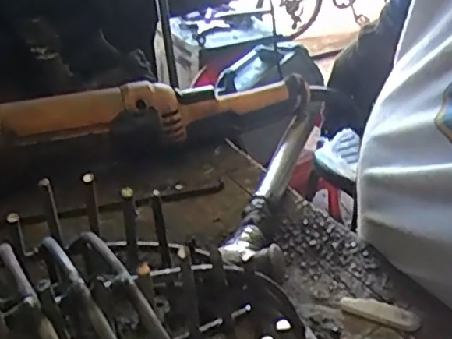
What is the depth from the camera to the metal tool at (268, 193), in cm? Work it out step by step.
Edges: (316, 103), (226, 263)
True span parallel to the image plane ≈ 15.1 cm
Span in the image = √((316 − 226)² + (263 − 103)²) = 184 px
Focal length ≈ 580 px
Distance = focal length × true span / span in the image = 580 × 15.1 / 184 = 47.6 cm
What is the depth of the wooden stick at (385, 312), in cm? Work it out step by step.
Edges: (339, 300), (420, 326)
True span parallel to the image plane ≈ 5.2 cm
Span in the image = √((420 − 339)² + (326 − 300)²) = 85 px
Distance = focal length × true span / span in the image = 580 × 5.2 / 85 = 35.5 cm
